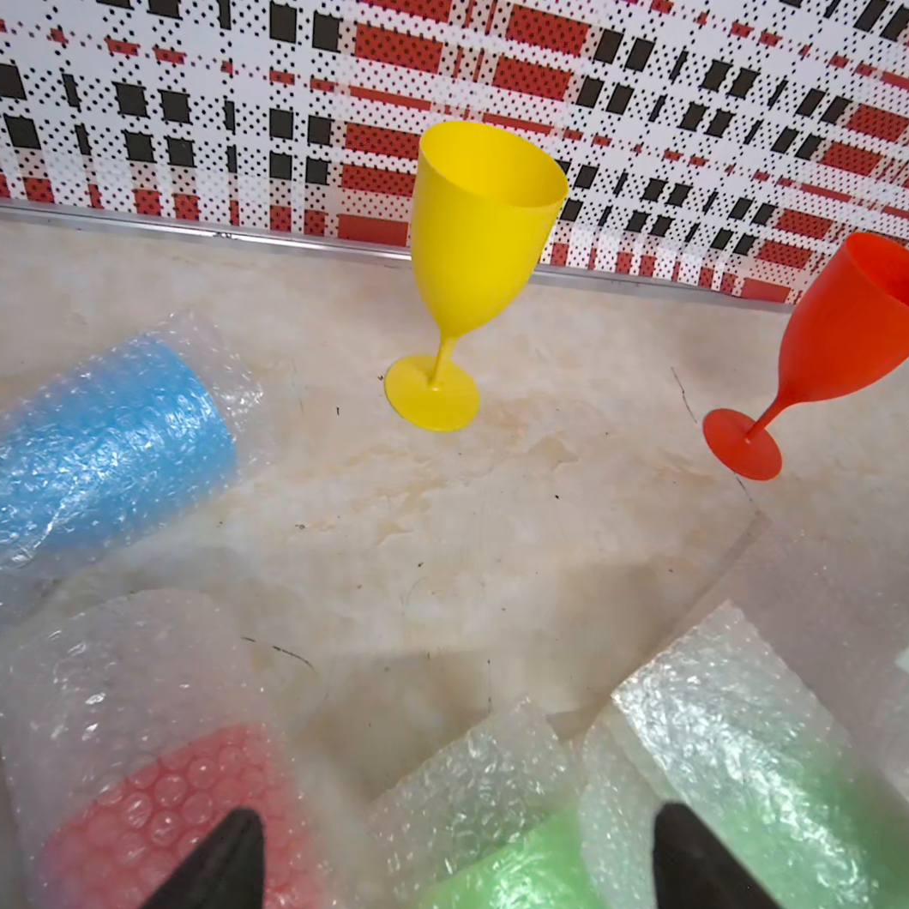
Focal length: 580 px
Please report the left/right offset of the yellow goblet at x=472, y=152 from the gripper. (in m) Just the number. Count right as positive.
0.011
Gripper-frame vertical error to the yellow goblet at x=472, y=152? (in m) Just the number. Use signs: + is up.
0.110
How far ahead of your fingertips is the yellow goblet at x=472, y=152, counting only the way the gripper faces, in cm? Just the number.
33.4
